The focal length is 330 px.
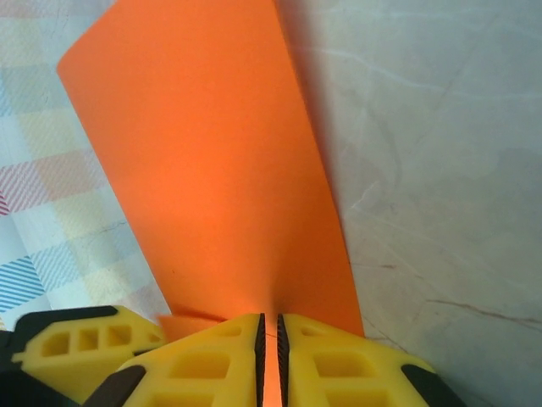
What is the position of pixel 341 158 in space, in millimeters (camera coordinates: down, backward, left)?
(-9, -62, -14)

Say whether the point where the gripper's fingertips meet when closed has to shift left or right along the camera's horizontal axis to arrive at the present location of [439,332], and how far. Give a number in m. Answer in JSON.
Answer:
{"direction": "right", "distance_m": 0.030}

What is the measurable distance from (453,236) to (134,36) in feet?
0.295

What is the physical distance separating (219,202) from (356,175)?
0.043 metres

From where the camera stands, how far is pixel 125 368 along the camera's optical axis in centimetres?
6.2

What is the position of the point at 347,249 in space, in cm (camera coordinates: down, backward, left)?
(0.9, -6.9, -1.7)

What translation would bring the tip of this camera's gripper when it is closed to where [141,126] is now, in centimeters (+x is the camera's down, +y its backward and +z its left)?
(-6.0, -1.1, 4.1)

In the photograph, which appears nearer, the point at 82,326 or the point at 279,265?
the point at 279,265

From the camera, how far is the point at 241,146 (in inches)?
3.07

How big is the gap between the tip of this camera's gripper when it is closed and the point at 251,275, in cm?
1.6

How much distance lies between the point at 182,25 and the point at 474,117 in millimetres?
63

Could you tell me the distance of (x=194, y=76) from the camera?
0.079 meters

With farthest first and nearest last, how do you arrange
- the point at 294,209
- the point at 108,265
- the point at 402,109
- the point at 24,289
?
the point at 24,289 → the point at 108,265 → the point at 294,209 → the point at 402,109

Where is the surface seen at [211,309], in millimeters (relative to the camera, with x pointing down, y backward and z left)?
(37, -118, 20)

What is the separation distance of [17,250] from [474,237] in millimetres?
768

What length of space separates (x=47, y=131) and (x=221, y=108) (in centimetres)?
18.4

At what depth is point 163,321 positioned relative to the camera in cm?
14.7

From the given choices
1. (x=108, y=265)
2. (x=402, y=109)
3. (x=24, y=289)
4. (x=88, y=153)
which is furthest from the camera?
(x=24, y=289)

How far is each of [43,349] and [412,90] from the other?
15.9 cm

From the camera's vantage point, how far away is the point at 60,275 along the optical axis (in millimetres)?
399

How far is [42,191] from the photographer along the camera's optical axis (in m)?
0.292

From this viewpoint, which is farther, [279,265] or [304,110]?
[279,265]

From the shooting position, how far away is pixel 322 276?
7.5 cm

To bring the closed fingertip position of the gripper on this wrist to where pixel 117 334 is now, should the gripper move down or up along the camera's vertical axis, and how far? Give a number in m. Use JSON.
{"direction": "down", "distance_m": 0.023}

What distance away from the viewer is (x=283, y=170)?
72 millimetres

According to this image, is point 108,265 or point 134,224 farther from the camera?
point 108,265

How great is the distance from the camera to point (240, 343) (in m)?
0.071
